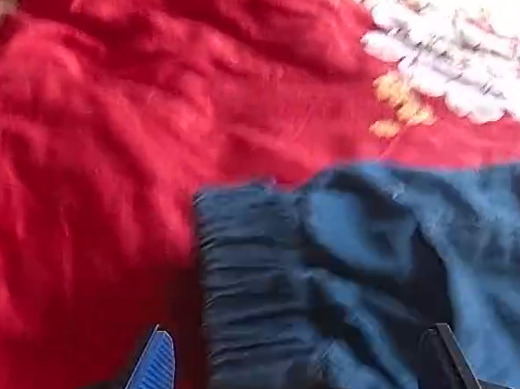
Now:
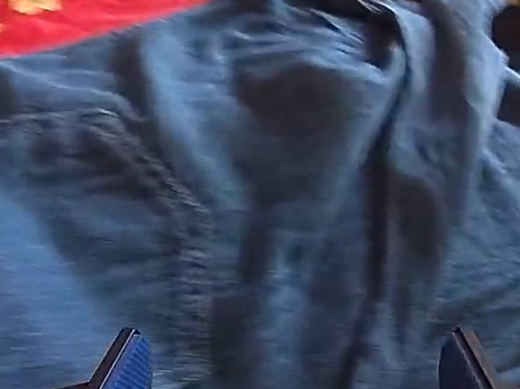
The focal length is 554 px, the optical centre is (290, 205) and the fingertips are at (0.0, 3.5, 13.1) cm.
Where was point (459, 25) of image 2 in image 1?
out of view
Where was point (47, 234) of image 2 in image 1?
[493, 310]
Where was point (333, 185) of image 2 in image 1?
out of view
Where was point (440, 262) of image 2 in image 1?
out of view
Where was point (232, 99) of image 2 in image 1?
out of view
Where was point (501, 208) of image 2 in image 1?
out of view
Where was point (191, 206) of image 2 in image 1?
out of view
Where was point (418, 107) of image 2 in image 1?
out of view
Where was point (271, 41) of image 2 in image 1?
out of view
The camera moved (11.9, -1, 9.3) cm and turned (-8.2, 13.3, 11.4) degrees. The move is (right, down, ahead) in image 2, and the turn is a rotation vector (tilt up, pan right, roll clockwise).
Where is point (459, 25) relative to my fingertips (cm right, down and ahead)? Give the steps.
In image 1: out of view, so can't triangulate
Estimated depth ~ 27.8 cm
Right of the camera ~ 9.1 cm
Down from the camera ~ -9.7 cm
Offset = (right, down, depth) - fingertips = (9.1, -9.7, 27.8) - (0.0, 3.5, 13.1) = (9.1, -13.2, 14.7) cm
Would the fingertips close on that exact spot? no
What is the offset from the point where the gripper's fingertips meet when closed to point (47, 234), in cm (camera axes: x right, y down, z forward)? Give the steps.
In image 1: (493, 310)
Lens distortion: too large to triangulate
Estimated depth ~ 16.9 cm
Right of the camera ~ -8.0 cm
Down from the camera ~ 1.0 cm
Offset = (right, down, depth) - fingertips = (-8.0, 1.0, 16.9) - (0.0, 3.5, 13.1) = (-8.0, -2.5, 3.8) cm
Would the fingertips close on that exact spot? no
